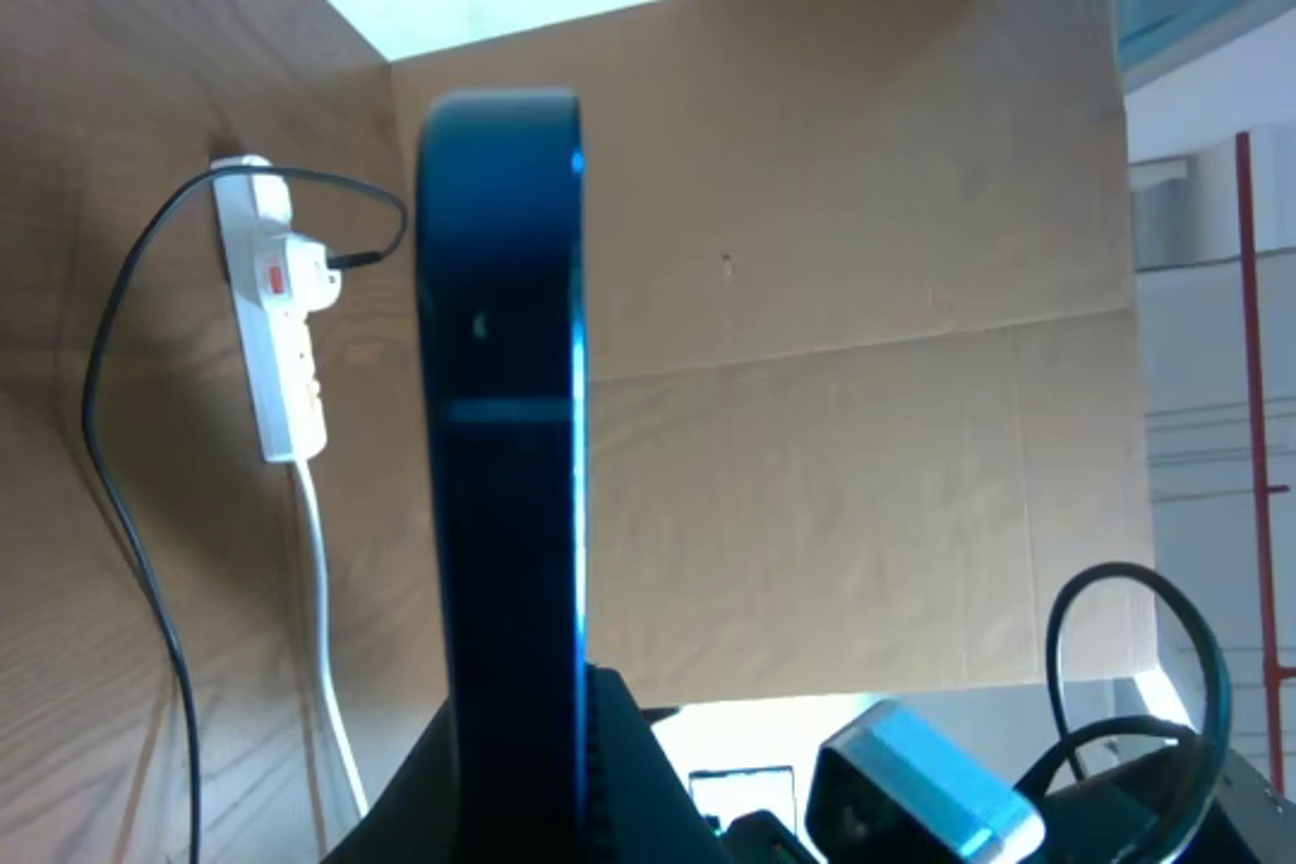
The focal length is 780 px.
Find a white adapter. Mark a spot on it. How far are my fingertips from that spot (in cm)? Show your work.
Where the fingertips would meet: at (543, 708), depth ≈ 9.5 cm
White adapter: at (286, 286), depth ≈ 49.8 cm
Forward = object depth - fingertip depth = 49.8 - 9.5 = 40.3 cm
Right of the fingertips ≈ -16.8 cm
Down from the fingertips ≈ -12.7 cm
Distance = √(forward² + right² + down²) = √(40.3² + (-16.8)² + (-12.7)²) = 45.5 cm
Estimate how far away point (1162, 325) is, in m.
2.813
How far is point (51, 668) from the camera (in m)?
0.337
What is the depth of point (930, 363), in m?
0.855
